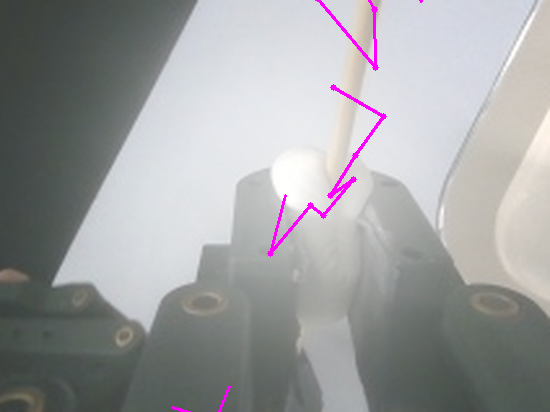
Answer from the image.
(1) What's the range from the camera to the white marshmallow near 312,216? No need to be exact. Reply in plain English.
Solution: The white marshmallow near 312,216 sits about 4 in away.
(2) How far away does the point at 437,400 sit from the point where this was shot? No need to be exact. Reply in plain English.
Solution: Depth: 3 in.
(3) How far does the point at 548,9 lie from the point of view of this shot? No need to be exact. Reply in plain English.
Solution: The depth is 6 in.
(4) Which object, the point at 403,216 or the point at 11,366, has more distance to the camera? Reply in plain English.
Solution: That would be the point at 11,366.
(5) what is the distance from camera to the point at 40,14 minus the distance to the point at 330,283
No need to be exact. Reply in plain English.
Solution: Depth difference is 31 in.
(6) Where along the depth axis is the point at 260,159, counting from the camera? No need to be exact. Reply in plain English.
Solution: 11 in or so.
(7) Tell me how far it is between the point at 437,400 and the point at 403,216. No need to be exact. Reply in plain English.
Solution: They're about 1 in apart.
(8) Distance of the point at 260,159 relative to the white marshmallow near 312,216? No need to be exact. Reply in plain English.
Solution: The distance is about 8 in.
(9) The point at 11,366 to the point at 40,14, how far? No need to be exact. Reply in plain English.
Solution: My estimate is 35 in.
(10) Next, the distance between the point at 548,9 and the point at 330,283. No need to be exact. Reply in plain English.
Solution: 5 in or so.
